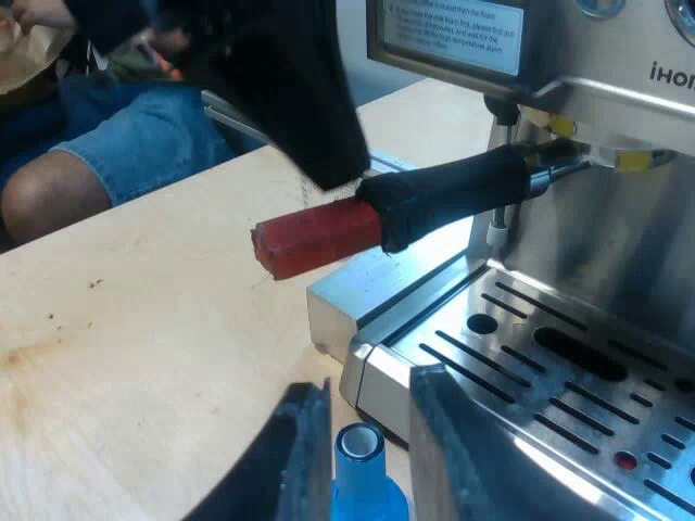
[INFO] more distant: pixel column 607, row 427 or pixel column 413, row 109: pixel column 413, row 109
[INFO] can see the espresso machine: yes
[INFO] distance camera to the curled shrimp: not in frame
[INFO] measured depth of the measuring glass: not in the image
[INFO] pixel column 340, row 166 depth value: 261 millimetres
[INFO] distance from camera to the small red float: 329 millimetres
